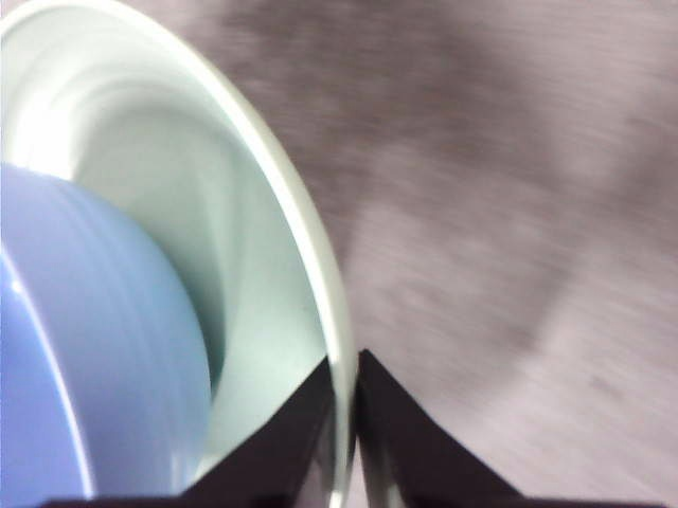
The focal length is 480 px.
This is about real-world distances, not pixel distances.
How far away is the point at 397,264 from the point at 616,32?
0.339ft

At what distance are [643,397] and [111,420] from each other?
151 millimetres

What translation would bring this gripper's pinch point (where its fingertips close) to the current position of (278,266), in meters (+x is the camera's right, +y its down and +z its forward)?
(-0.020, -0.026, 0.008)

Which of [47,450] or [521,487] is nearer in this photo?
[47,450]

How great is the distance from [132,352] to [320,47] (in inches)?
5.58

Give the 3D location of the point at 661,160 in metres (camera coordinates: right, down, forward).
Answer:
(0.093, -0.027, 0.143)

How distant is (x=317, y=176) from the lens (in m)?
0.20

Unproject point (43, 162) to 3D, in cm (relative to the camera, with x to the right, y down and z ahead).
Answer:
(-10.5, -3.1, 16.6)

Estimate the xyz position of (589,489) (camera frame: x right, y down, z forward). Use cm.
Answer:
(8.1, 7.9, 16.0)

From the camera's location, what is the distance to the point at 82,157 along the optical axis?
0.537 feet

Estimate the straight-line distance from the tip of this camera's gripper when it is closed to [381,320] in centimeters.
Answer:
7.0

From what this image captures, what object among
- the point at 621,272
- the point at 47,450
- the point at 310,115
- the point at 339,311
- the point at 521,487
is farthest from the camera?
the point at 310,115

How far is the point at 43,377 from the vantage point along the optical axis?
0.403 ft

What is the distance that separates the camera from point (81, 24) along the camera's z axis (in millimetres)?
128

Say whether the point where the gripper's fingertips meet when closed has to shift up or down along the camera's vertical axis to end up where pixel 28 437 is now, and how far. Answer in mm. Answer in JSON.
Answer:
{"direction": "down", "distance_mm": 20}

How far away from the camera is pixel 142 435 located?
0.353 ft

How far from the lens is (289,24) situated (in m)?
0.20

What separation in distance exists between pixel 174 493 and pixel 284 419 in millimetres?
48

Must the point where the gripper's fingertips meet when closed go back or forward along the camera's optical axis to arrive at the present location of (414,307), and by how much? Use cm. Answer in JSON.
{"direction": "forward", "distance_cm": 6.2}

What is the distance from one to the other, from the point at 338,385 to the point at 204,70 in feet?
0.23

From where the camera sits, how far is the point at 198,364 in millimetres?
133

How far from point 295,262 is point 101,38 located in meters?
0.08

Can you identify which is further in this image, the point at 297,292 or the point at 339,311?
the point at 297,292

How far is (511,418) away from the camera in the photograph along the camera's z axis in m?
0.17

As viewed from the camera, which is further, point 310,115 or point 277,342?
point 310,115

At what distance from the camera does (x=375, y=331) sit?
19.4 centimetres

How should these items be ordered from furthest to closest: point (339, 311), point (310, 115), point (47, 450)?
1. point (310, 115)
2. point (47, 450)
3. point (339, 311)
